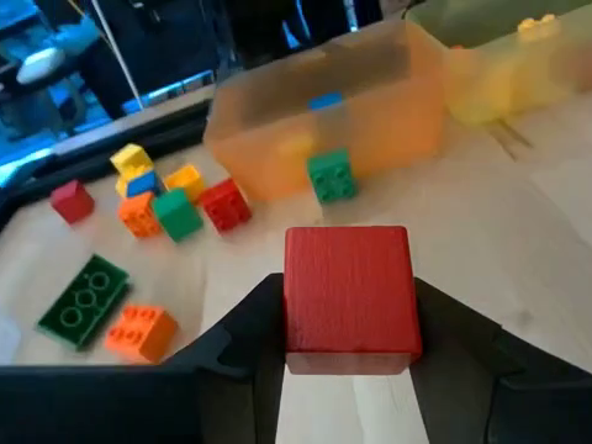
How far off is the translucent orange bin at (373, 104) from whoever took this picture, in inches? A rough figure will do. 11
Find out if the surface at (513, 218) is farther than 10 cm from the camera Yes
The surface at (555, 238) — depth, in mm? 225
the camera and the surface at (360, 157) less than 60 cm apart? Yes
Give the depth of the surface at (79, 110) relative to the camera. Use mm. 2693
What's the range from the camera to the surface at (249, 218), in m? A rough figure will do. 0.33
